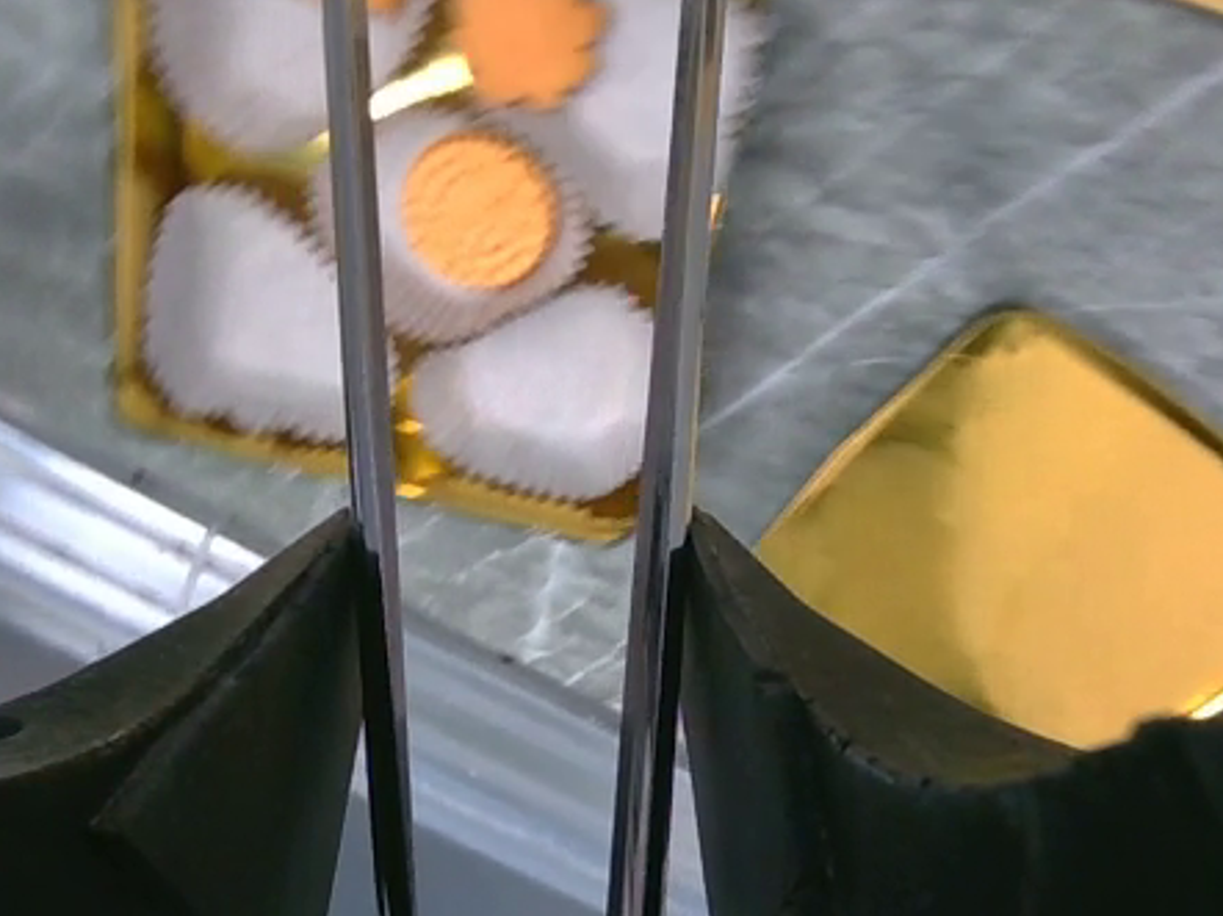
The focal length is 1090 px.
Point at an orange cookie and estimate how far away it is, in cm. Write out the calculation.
Position in the image: (529, 20)
Opposite edges: (450, 11), (596, 44)
Apparent span = √((596 − 450)² + (44 − 11)²) = 150 px
Physical span ≈ 4.3 cm
Distance = focal length × physical span / apparent span = 1090 × 4.3 / 150 = 31.2 cm
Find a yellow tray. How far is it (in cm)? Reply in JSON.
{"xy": [1033, 529], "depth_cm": 36.7}
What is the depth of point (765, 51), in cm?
31.6
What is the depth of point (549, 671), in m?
0.42
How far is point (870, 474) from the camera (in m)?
0.37
